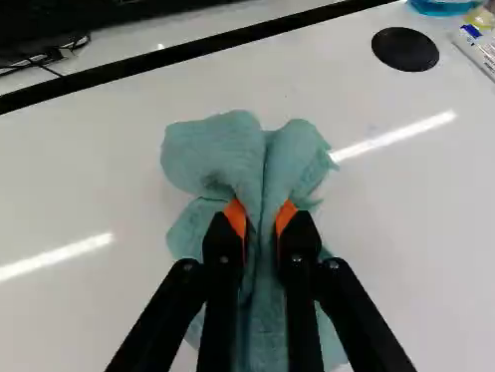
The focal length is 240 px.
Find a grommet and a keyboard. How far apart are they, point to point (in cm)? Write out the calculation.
Grommet: at (406, 49), depth ≈ 32.4 cm
Keyboard: at (132, 0), depth ≈ 32.2 cm
Offset in the image plane ≈ 38.2 cm
Depth offset = 32.4 − 32.2 = 0.2 cm
Distance = √(offset in the image plane² + depth offset²) = √(38.2² + 0.2²) = 38.2 cm
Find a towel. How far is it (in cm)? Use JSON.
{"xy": [206, 156], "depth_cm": 15.0}
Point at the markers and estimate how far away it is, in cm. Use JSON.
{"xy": [491, 62], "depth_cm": 29.5}
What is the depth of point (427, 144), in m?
0.260
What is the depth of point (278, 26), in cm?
35.6
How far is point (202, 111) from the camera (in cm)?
28.3
